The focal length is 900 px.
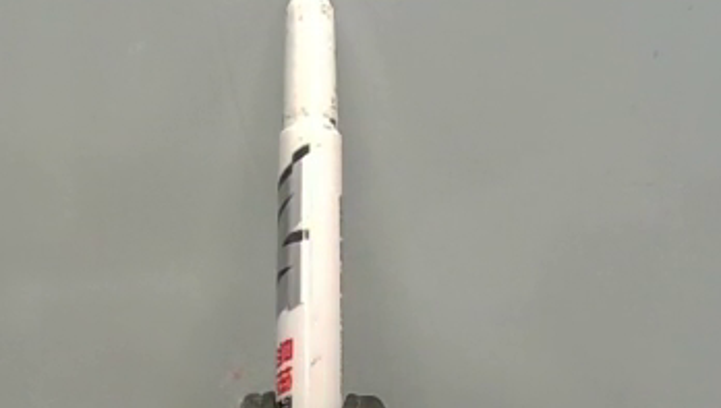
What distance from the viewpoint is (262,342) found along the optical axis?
19.4 centimetres

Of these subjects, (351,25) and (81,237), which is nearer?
(351,25)

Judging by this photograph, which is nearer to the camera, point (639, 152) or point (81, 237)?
point (639, 152)

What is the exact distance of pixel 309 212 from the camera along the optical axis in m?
0.137

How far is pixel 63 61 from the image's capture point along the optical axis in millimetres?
170

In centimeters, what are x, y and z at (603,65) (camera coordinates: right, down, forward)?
(4.2, -2.3, 15.7)

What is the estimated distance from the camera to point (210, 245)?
18.4cm

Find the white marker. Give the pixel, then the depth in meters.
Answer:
(307, 218), 0.137 meters

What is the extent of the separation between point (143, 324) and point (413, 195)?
6.8 cm

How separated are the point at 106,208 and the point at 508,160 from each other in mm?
81

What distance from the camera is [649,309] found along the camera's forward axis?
0.581 feet

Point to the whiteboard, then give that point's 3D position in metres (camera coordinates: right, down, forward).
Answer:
(639, 218), at (0.052, 0.003, 0.169)

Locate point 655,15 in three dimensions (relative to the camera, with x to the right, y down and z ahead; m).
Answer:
(0.049, -0.031, 0.152)

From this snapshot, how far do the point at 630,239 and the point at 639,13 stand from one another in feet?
0.140

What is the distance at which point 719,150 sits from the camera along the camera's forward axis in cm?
16.1

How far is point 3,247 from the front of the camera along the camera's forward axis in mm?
191

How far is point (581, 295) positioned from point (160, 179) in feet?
0.283

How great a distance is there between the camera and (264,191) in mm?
177
